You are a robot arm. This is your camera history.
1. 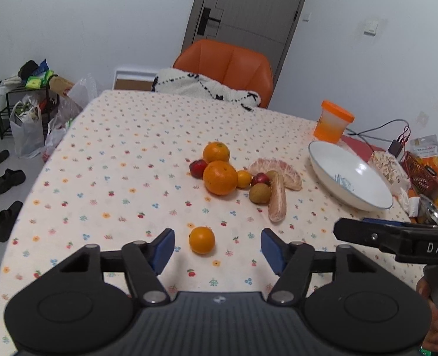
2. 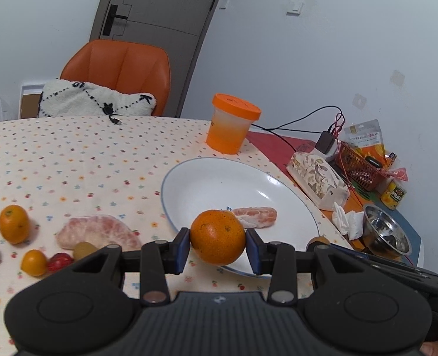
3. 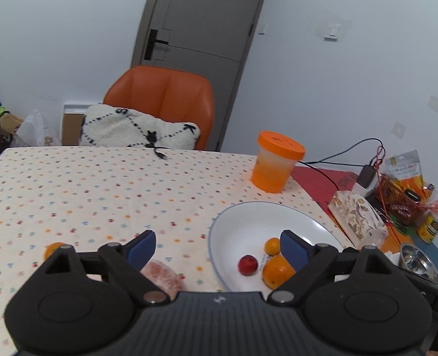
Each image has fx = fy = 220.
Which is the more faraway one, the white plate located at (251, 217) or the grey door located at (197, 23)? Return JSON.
{"value": "grey door"}
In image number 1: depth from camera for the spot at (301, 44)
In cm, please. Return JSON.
{"value_cm": 143.6}
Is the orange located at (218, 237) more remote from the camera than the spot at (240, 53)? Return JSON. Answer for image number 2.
{"value": false}
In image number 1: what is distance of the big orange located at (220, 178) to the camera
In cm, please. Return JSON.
{"value_cm": 25.2}
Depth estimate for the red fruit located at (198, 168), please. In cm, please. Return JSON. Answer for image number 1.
{"value_cm": 27.7}
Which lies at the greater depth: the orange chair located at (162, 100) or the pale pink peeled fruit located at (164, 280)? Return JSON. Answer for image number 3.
{"value": "orange chair"}
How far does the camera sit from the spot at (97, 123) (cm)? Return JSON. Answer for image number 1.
{"value_cm": 33.2}
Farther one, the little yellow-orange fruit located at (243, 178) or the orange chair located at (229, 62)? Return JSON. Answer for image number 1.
{"value": "orange chair"}
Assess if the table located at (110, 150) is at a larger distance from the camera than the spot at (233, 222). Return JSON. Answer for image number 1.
{"value": true}
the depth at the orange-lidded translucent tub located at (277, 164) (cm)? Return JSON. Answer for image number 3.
{"value_cm": 41.8}
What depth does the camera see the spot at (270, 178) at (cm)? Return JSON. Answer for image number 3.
{"value_cm": 43.5}
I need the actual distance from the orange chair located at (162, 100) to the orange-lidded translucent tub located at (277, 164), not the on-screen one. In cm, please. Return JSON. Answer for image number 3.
{"value_cm": 64.9}
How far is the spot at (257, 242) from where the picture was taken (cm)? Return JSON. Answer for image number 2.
{"value_cm": 12.3}
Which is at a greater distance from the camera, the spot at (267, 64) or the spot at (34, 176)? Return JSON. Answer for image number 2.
{"value": "spot at (267, 64)"}
